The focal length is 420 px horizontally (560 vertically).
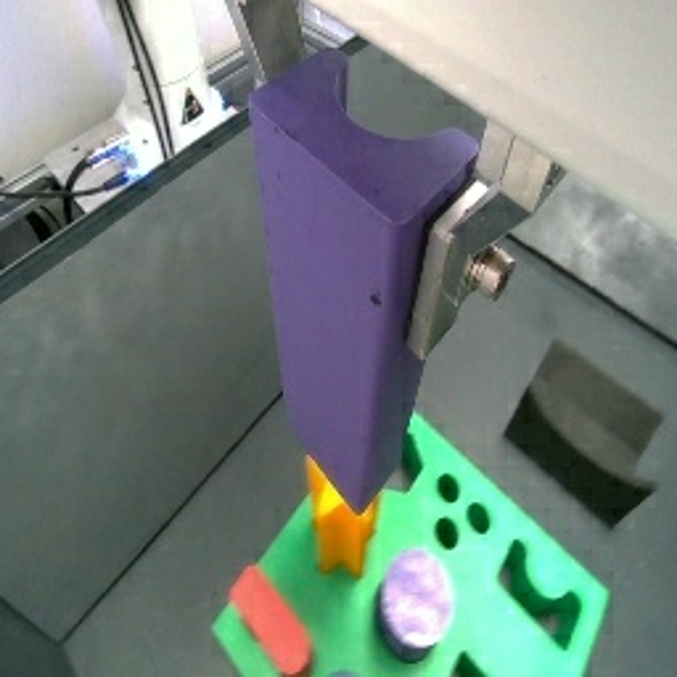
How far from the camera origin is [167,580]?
15.33 inches

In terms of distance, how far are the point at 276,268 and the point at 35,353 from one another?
0.967 ft

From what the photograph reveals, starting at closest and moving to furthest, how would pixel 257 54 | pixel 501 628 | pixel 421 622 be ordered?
pixel 257 54 → pixel 421 622 → pixel 501 628

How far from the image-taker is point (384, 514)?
367 millimetres

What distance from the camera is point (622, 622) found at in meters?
0.37

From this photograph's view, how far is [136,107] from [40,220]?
1.274ft

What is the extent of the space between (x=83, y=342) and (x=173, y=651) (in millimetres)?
221

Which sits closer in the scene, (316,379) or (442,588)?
(316,379)

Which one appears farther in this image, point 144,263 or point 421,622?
point 144,263

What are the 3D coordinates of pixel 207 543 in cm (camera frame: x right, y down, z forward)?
(-12.1, 14.9, 40.5)

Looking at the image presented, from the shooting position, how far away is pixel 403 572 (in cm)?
29.7

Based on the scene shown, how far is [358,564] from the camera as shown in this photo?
12.56 inches

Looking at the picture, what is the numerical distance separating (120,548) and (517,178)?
16.40 inches

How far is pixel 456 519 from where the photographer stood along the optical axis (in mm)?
365

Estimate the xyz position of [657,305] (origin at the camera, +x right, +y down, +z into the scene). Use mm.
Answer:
(409, -34, 514)

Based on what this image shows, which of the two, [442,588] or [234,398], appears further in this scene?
[234,398]

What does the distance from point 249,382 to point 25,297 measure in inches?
8.32

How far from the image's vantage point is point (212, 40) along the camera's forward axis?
913 mm

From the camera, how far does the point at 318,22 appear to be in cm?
94.5

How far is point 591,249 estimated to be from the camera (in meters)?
0.55

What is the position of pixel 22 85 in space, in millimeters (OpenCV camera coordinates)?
(-531, -330, 707)

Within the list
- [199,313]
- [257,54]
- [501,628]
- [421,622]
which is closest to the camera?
[257,54]

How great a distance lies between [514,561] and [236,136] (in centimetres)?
42.4
